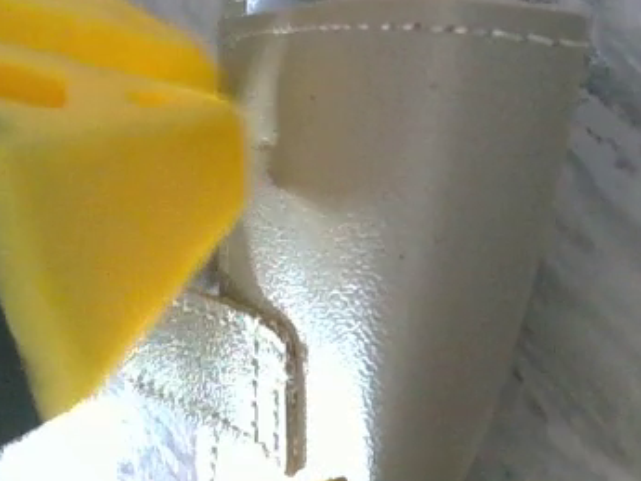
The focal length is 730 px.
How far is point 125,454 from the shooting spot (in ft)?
0.621

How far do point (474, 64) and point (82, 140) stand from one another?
3.8cm

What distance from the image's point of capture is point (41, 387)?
8.0cm

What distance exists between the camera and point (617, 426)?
10.0 centimetres

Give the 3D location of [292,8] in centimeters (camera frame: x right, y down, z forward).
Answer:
(-0.3, -2.6, 8.4)

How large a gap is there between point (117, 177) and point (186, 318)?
0.038 meters

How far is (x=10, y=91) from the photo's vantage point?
0.082 meters

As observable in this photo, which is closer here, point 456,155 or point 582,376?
point 456,155

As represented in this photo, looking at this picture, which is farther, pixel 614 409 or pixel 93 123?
pixel 614 409

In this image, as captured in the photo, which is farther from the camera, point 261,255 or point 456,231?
point 261,255

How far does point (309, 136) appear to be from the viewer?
0.082 meters

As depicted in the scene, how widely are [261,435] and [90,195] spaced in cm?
4.2

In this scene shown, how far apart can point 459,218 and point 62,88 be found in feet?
0.151

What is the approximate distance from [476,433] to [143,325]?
0.135 feet

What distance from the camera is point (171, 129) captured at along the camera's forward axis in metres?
0.083

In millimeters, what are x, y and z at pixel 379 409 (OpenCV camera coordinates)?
(6, 17, 73)

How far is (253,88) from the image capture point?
9.4 cm

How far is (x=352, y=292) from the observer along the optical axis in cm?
7.7

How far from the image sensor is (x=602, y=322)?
0.099 metres

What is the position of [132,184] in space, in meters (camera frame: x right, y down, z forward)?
(-0.020, -0.006, 0.080)
